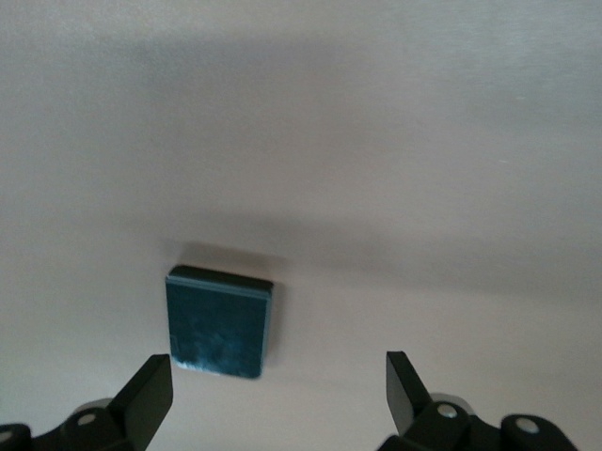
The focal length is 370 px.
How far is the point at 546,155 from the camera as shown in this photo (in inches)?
7.50

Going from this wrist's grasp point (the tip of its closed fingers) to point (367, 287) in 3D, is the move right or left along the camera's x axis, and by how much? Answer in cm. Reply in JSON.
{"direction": "right", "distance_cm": 5.3}

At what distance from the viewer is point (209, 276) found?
0.805 feet

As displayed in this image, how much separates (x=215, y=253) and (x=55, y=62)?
14.3 centimetres

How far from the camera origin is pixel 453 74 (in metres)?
0.18

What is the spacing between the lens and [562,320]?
0.23 metres

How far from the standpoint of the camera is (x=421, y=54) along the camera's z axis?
0.582ft

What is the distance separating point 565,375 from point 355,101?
0.786 ft

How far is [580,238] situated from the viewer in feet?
0.68

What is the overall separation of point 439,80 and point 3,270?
33.1 cm

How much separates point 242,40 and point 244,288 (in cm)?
14.7

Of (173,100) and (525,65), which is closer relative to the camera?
(525,65)

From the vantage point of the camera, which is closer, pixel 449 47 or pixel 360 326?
pixel 449 47

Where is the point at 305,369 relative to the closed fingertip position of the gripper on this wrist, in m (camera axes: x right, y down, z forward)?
(0.012, 0.052, 0.119)

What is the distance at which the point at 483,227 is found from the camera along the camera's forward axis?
213 mm

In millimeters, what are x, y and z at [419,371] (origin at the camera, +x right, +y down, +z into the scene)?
(86, 107, 268)

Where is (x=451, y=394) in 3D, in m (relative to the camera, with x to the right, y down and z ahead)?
(0.112, 0.127, 0.274)

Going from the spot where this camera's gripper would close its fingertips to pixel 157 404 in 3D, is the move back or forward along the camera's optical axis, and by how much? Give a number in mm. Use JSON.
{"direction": "back", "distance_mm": 30}

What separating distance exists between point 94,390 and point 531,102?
0.40m

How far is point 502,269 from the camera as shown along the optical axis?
22.3 cm

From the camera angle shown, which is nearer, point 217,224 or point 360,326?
point 217,224

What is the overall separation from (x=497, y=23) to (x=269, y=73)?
0.11m

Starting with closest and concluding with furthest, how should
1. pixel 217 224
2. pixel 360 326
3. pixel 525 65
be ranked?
pixel 525 65
pixel 217 224
pixel 360 326

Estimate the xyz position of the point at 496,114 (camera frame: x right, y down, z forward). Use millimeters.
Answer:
(99, -58, 185)

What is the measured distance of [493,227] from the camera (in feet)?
0.70

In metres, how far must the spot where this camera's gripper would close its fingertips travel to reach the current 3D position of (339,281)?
0.09

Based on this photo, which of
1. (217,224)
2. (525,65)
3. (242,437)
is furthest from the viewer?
(242,437)
